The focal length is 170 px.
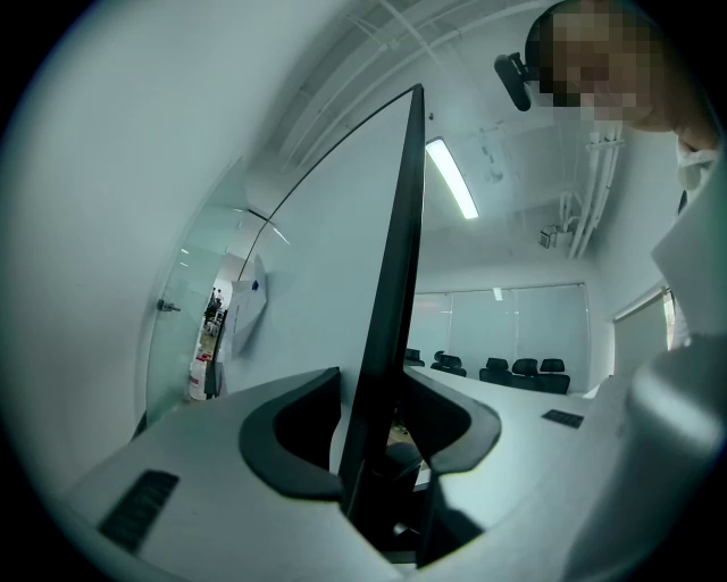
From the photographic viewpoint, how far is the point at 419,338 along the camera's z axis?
3046 millimetres

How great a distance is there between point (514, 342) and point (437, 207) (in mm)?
2448

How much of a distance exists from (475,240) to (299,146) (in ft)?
10.50

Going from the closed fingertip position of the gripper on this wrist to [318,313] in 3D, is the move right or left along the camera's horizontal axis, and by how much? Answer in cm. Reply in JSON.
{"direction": "left", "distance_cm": 4.6}

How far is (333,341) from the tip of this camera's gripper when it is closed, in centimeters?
3.6

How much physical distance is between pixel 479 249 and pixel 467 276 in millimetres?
577

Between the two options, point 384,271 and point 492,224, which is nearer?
point 384,271

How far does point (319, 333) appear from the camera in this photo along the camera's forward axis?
5.12 inches

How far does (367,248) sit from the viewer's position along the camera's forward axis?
0.12 m

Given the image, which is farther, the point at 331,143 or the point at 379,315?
the point at 331,143

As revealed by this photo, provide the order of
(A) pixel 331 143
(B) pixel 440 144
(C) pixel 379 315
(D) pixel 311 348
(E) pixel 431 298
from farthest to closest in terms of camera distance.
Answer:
(E) pixel 431 298 > (A) pixel 331 143 > (B) pixel 440 144 > (D) pixel 311 348 > (C) pixel 379 315

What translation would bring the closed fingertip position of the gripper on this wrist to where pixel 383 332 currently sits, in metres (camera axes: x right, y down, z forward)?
(0.003, -0.027, -0.012)

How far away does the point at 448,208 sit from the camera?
252.4 centimetres

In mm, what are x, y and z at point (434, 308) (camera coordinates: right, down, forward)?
(1301, 390, 3076)

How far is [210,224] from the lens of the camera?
1.14 meters

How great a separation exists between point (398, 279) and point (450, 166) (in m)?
1.83

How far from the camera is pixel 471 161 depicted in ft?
4.69

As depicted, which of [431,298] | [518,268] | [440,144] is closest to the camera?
[440,144]

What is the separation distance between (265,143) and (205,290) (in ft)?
6.00

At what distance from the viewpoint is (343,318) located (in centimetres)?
12.0

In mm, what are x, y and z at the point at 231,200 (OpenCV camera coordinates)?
(-1287, -839, 1294)

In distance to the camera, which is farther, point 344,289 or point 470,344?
point 470,344

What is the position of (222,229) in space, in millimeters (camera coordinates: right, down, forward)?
(-1432, -590, 1374)

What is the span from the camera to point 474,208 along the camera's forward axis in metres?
1.67

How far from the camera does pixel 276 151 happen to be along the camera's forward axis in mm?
1751

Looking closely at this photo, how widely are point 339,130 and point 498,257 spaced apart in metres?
3.09

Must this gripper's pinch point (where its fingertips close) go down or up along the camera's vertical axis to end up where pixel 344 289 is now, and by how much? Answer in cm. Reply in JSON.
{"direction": "up", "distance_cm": 5.2}
